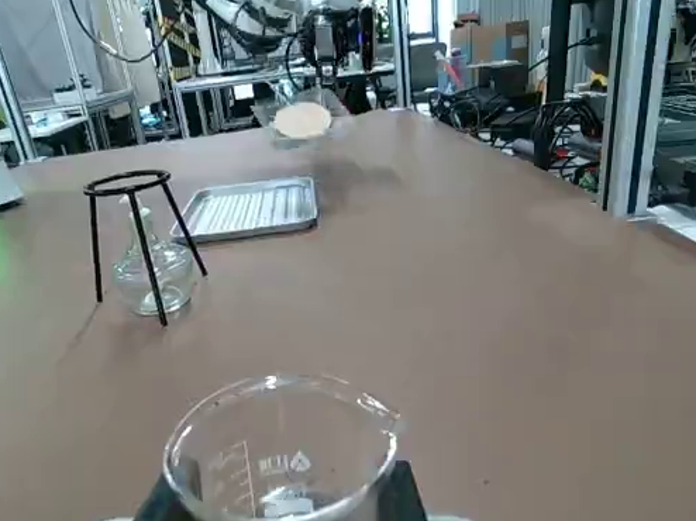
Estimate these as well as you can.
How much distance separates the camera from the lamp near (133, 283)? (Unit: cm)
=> 50.1
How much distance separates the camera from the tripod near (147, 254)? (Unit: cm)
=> 48.4
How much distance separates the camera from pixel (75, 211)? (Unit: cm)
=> 95.2
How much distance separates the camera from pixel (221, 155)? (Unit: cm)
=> 131.5
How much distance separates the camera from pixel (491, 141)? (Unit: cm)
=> 118.2
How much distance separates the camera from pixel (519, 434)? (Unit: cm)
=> 32.0
